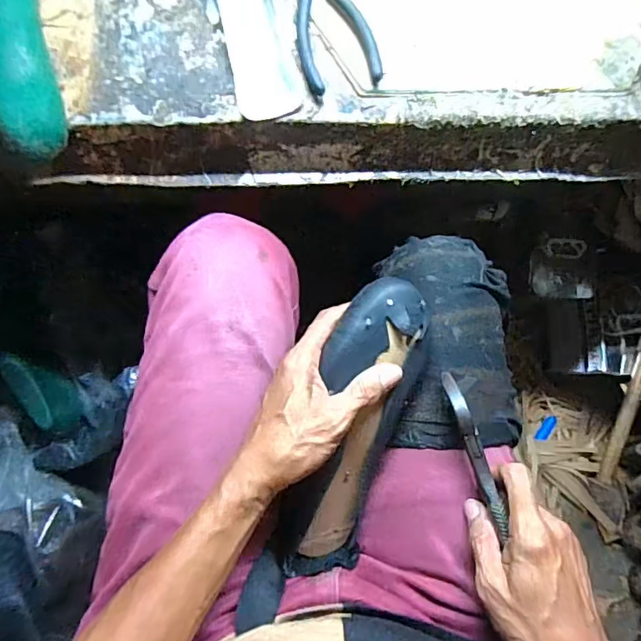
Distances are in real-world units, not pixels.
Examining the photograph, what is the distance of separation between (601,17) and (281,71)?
295 millimetres

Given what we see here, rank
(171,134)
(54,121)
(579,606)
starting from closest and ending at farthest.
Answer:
1. (579,606)
2. (54,121)
3. (171,134)

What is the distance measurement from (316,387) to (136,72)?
302 millimetres

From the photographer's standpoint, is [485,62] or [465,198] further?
[465,198]

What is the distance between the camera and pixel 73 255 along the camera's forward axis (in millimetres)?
751

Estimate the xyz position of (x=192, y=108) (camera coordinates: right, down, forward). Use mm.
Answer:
(-105, -177, 418)

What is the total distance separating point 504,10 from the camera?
16.83 inches

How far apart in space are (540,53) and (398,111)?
139 millimetres

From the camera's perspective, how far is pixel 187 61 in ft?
1.398

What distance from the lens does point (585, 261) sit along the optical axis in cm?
76.5

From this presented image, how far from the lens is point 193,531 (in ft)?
1.168

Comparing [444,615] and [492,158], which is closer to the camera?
[444,615]

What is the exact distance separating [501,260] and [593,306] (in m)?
0.210

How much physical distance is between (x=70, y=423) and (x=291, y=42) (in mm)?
604

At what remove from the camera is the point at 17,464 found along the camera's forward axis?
0.705 meters

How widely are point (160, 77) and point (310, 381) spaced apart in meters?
0.283

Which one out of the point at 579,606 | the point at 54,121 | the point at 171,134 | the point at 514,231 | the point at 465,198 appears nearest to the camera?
the point at 579,606

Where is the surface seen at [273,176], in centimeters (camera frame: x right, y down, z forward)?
(-4.3, -13.6, 46.7)

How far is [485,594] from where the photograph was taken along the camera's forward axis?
0.365m

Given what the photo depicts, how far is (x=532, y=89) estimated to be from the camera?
421 millimetres

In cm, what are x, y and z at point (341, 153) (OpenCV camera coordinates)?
(2.1, -15.8, 46.5)

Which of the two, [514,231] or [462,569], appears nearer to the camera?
[462,569]

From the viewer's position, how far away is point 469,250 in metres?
0.486
